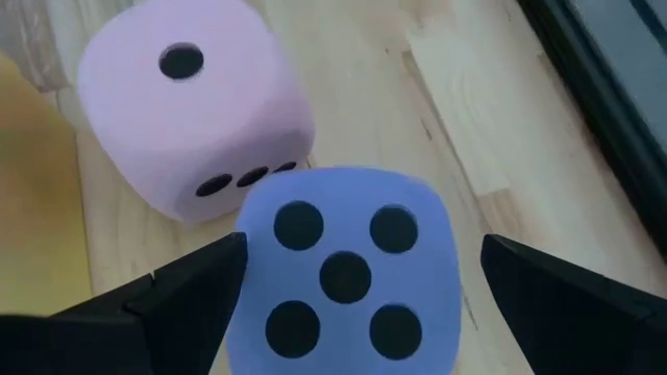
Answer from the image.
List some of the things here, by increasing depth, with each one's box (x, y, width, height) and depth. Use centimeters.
- blue die: [226, 168, 235, 207]; 11.0 cm
- pink die: [78, 0, 236, 224]; 12.6 cm
- yellow object: [0, 54, 92, 261]; 14.5 cm
- black plastic tray: [518, 0, 149, 259]; 22.4 cm

